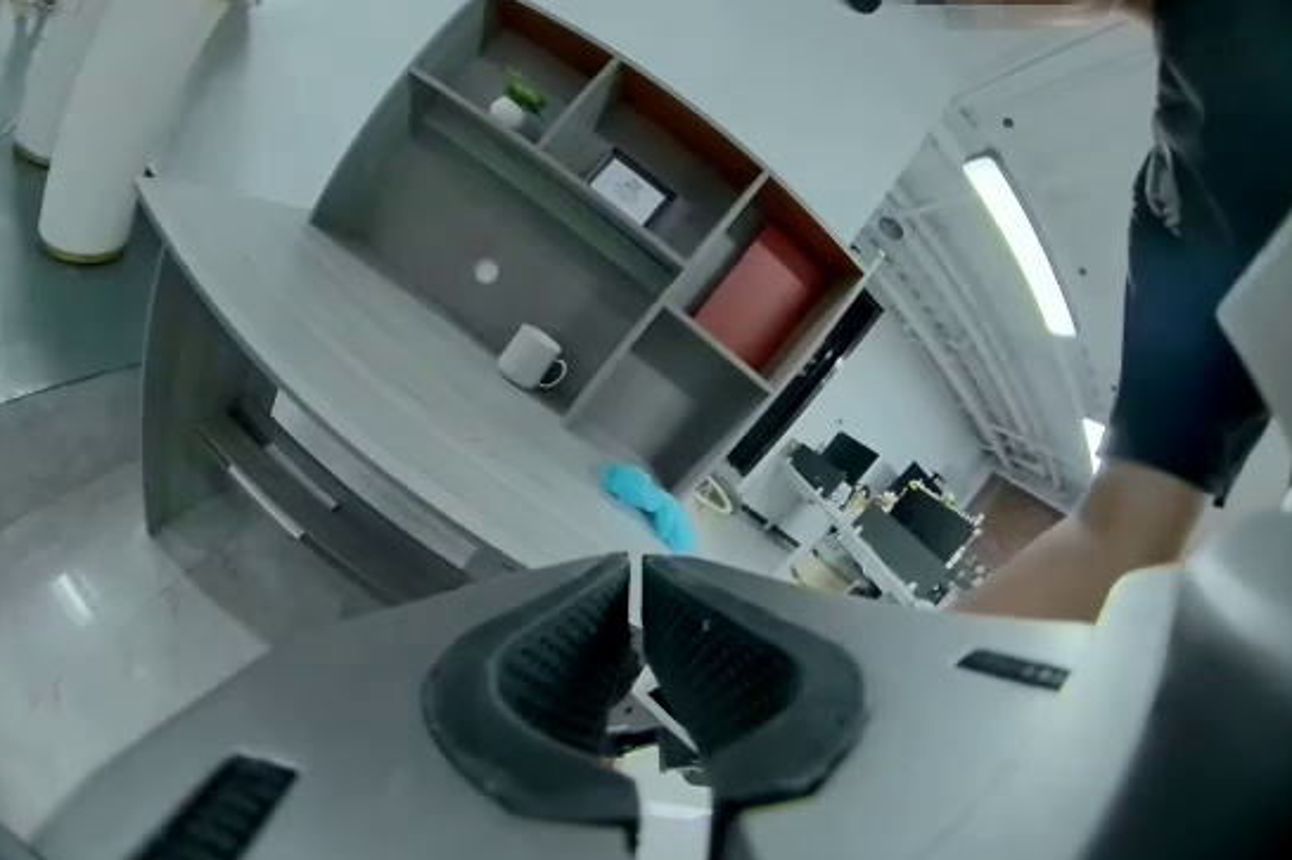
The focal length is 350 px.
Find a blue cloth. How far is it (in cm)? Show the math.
Location: (627, 482)
Endpoints: (609, 466), (696, 546)
Size in pixels = √((696 - 609)² + (546 - 466)²) = 118 px
Real size ≈ 18.2 cm
Depth = focal length · real size / size in pixels = 350 · 18.2 / 118 = 54.0 cm
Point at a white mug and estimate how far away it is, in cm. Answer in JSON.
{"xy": [532, 356], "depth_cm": 60.9}
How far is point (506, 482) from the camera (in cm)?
37.2
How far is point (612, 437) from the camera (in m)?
0.74
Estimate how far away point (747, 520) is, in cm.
357.3
